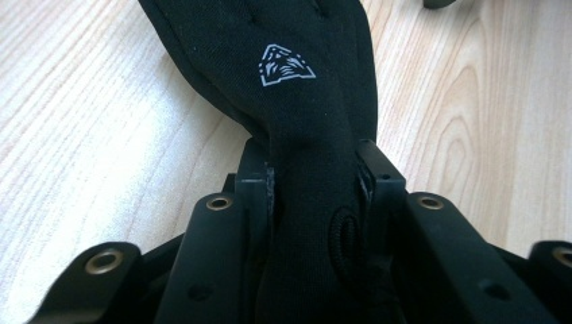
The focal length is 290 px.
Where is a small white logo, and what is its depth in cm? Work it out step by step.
Pixel: (282, 65)
Edges: (260, 66), (302, 59)
Size in the image = sqrt((302 - 260)^2 + (66 - 59)^2) = 43 px
Physical size: about 1.4 cm
Depth = focal length * physical size / size in the image = 290 * 1.4 / 43 = 9.4 cm
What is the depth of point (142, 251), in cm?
10.8
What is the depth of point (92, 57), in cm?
12.6
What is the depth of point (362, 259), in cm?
8.4
